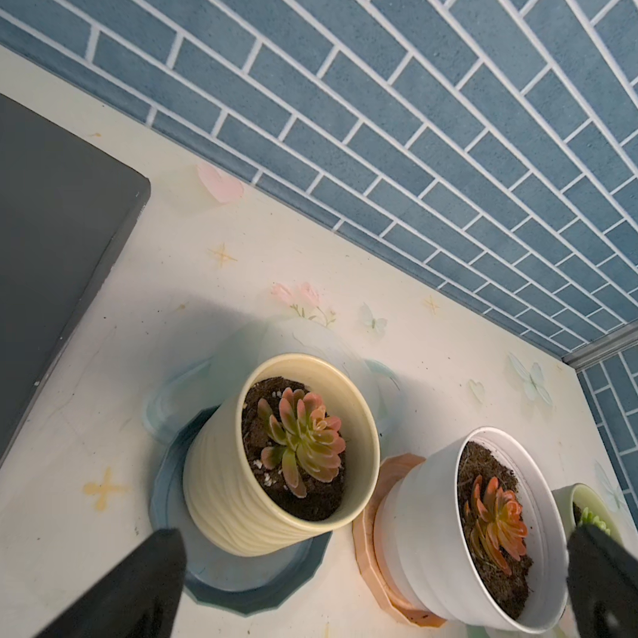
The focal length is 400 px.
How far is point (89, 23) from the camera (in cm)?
38.7
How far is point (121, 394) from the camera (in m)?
0.29
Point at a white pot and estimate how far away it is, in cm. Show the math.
Position in the image: (421, 546)
Edges: (401, 593), (554, 504)
Size in pixels = sqrt((554 - 401)^2 + (593 - 504)^2) = 177 px
Physical size ≈ 13.8 cm
Distance from the camera = focal length * physical size / size in pixels = 400 * 13.8 / 177 = 31.2 cm
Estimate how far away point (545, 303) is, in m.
0.74
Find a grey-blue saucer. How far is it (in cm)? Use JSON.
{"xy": [246, 586], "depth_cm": 27.4}
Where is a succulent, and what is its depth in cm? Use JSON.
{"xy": [306, 432], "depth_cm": 25.3}
